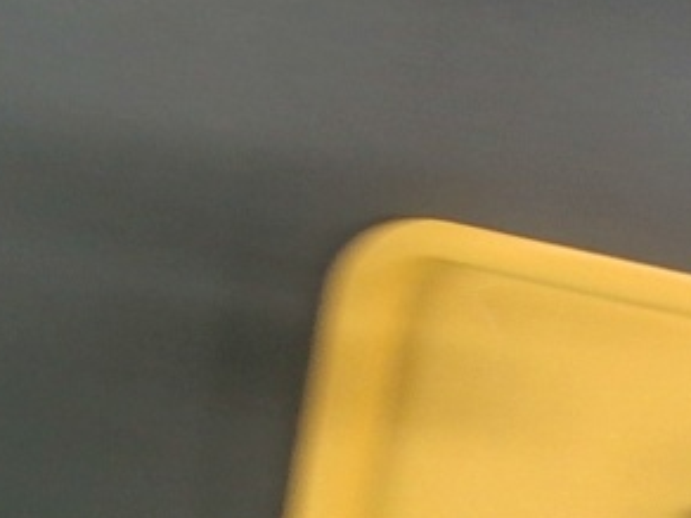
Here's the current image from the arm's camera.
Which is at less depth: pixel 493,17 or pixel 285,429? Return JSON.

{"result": "pixel 493,17"}

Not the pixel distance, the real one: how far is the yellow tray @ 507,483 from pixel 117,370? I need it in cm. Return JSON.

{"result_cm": 17.8}

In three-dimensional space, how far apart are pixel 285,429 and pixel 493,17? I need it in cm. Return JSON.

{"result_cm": 19.6}

